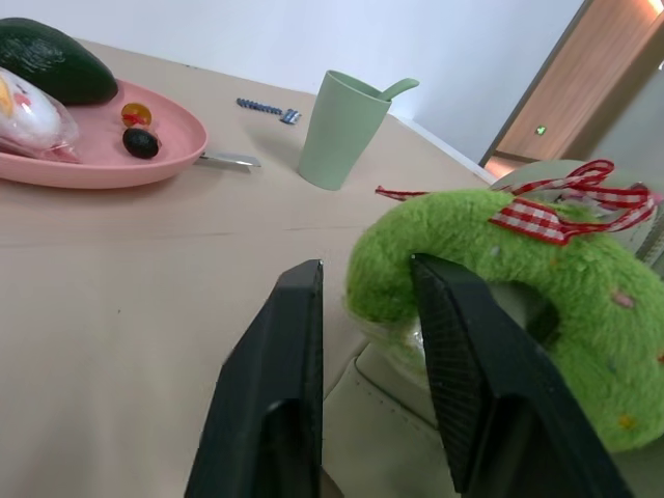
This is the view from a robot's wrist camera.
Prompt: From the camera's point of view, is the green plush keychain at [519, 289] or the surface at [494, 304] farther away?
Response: green plush keychain at [519, 289]

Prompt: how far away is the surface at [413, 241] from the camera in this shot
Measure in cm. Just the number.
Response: 10.1

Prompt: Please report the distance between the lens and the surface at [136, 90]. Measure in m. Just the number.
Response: 0.357

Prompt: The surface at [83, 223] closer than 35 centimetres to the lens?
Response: yes

